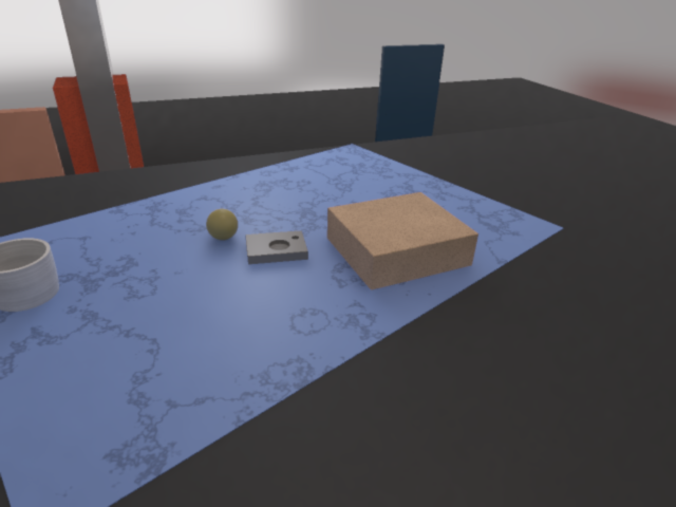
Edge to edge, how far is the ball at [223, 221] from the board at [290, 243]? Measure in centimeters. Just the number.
1.3
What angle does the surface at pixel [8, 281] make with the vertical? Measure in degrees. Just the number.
1
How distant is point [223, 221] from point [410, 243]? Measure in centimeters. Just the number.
23.0
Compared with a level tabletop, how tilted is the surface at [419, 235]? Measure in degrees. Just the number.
0
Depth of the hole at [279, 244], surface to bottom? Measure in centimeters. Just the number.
0.6
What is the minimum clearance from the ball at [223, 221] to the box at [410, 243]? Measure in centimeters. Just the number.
11.3
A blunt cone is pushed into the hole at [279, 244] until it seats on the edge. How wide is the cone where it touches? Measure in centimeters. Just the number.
2.6
